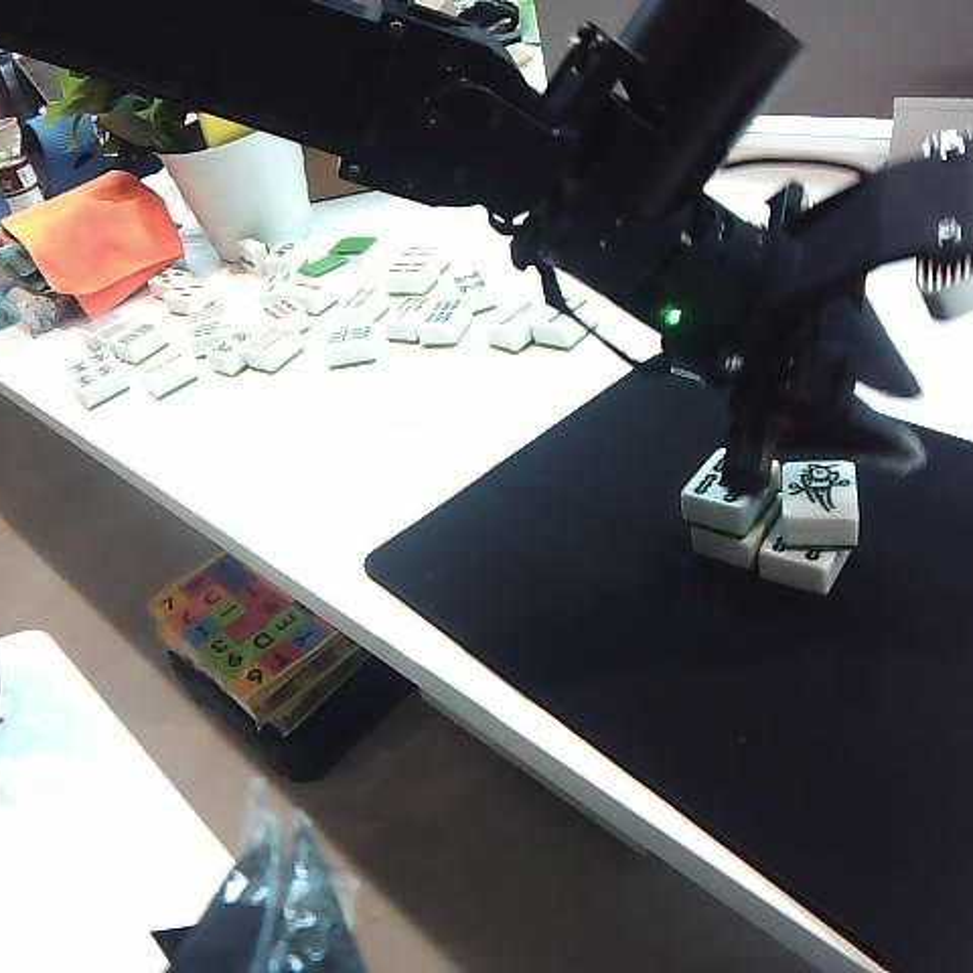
Query: Say the depth of the orange cloth. [cm] No need to be exact. Answer in a sentence.
Result: The orange cloth sits about 101cm away.
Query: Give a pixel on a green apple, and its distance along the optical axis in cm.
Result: I can't spot any green apple.
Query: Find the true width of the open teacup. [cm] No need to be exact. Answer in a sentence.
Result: This photo doesn't show any open teacup.
Query: Find a white pot and give the pixel.
Result: (252,193)
